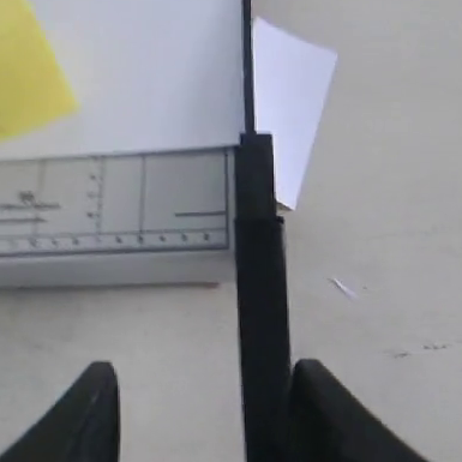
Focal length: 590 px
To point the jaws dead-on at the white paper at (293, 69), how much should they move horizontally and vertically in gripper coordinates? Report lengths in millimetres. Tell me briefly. It's 53 mm to the right and 48 mm up.
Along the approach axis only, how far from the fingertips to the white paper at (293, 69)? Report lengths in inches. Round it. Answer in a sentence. The gripper's remaining advance to be level with the white paper at (293, 69) is 10 in.
